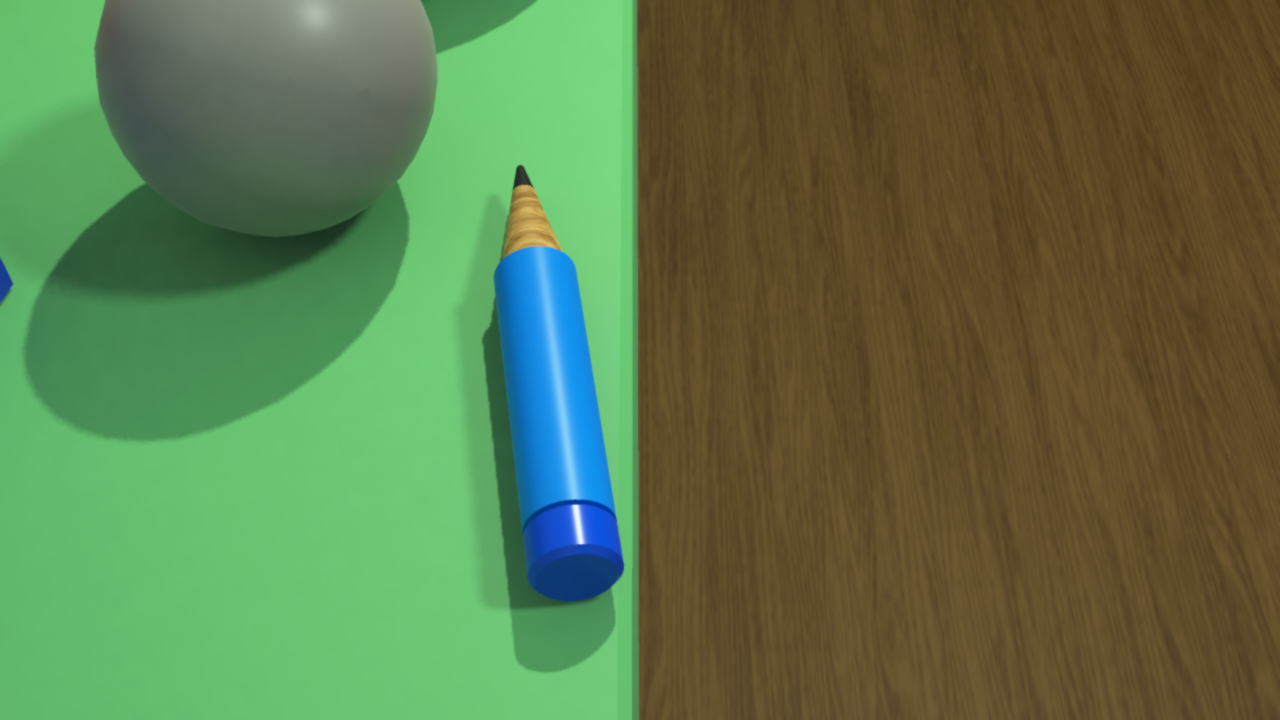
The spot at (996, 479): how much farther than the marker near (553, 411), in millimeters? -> 771 mm.
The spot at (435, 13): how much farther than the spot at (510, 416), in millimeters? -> 82 mm.
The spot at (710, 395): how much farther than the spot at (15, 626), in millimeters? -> 830 mm.
